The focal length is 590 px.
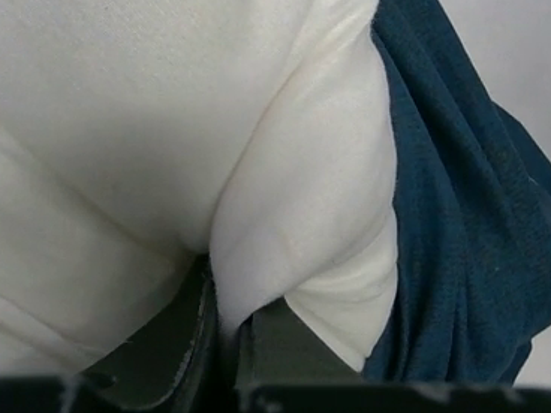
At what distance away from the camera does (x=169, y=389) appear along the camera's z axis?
0.069 m

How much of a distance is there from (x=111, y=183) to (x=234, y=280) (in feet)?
0.155

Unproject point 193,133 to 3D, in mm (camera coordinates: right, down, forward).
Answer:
(-19, -17, 134)

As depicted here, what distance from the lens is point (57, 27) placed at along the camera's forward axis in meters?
0.137

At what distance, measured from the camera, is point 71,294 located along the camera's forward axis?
156 mm

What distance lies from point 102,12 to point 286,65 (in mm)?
45

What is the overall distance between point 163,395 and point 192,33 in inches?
3.61

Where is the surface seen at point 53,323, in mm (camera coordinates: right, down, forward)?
(-60, 31, 156)

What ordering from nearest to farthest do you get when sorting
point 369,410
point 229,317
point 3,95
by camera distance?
point 369,410, point 229,317, point 3,95

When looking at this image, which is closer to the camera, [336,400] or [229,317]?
[336,400]

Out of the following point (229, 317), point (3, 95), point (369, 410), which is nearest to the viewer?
point (369, 410)

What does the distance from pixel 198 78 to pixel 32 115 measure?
0.045 meters

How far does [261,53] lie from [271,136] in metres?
0.020

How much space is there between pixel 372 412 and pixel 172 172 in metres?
0.109

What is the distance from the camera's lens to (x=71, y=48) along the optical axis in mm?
138

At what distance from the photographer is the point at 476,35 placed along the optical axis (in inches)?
15.43

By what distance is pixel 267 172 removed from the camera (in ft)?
0.421

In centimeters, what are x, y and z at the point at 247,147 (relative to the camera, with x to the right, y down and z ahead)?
(-0.6, -1.3, 13.3)

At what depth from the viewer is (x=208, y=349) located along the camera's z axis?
9.0 centimetres

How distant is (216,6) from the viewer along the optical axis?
0.441ft

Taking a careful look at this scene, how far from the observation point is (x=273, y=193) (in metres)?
0.127

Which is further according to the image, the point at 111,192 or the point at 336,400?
the point at 111,192
